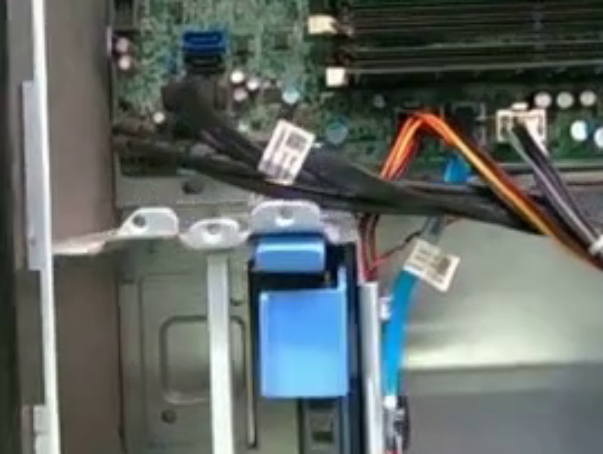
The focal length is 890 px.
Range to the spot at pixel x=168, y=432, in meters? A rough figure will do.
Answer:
About 0.38 meters
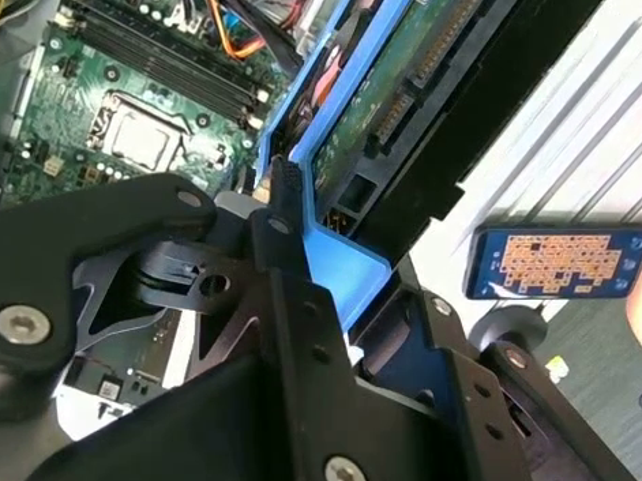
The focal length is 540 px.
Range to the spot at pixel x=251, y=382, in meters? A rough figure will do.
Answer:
About 0.08 meters
